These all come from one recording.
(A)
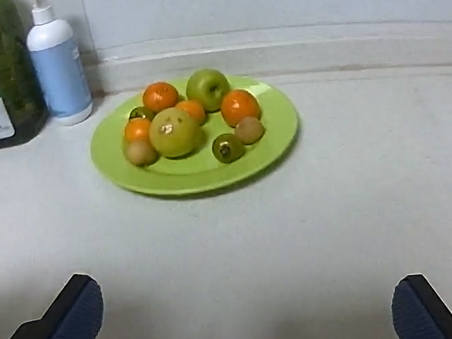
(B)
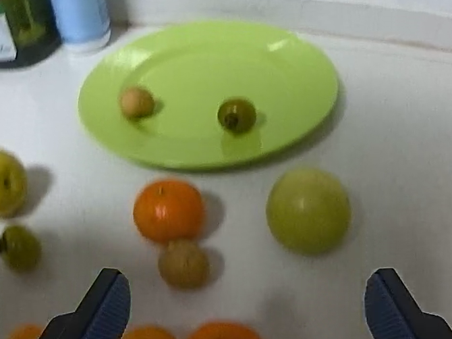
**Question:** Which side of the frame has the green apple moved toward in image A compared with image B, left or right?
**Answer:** Left.

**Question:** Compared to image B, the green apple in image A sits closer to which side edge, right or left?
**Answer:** Left.

